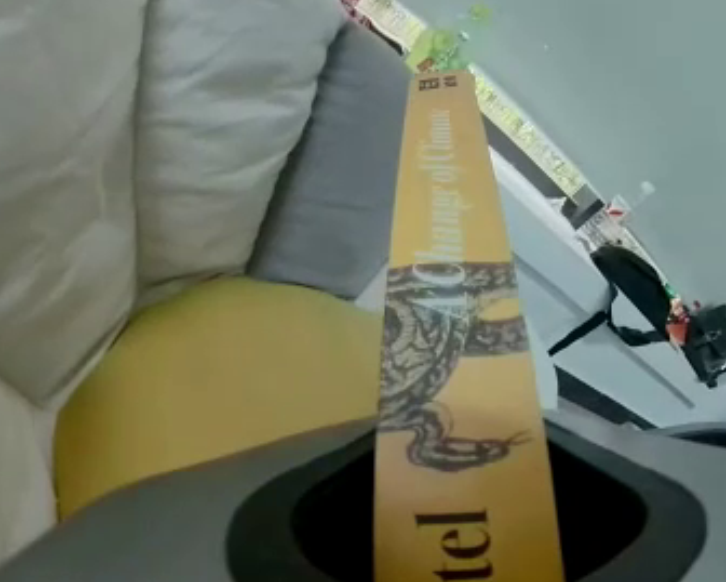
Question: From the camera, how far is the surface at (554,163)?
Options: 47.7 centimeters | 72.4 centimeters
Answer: 72.4 centimeters

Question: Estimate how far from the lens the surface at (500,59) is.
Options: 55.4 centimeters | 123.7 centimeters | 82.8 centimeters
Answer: 55.4 centimeters

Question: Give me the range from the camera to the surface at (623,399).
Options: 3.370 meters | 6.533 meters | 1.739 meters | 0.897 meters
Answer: 0.897 meters

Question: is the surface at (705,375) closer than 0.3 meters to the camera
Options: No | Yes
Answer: No

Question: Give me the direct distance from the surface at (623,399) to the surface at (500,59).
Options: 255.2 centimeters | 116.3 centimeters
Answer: 116.3 centimeters

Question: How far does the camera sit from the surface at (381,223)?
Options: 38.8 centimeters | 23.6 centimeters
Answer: 38.8 centimeters

